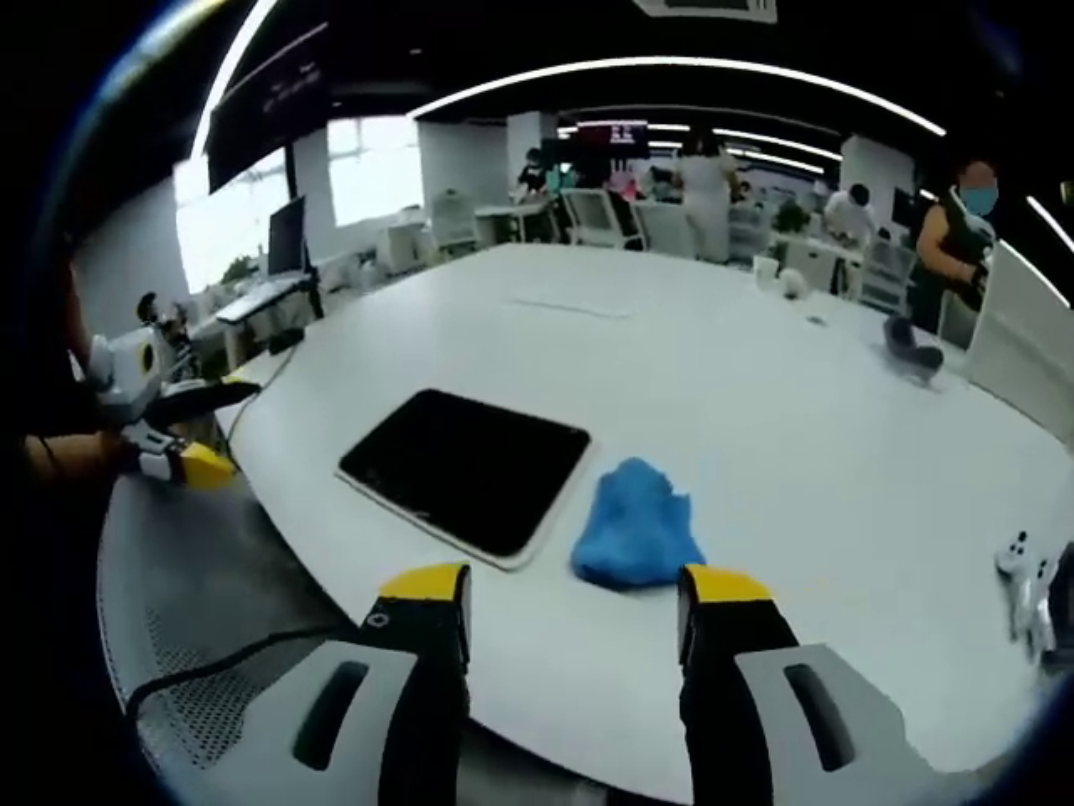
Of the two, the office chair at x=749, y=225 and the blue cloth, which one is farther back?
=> The office chair
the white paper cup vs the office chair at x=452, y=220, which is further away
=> The office chair
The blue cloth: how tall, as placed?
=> About 3.0 centimetres
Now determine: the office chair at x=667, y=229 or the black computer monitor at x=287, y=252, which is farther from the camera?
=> The office chair
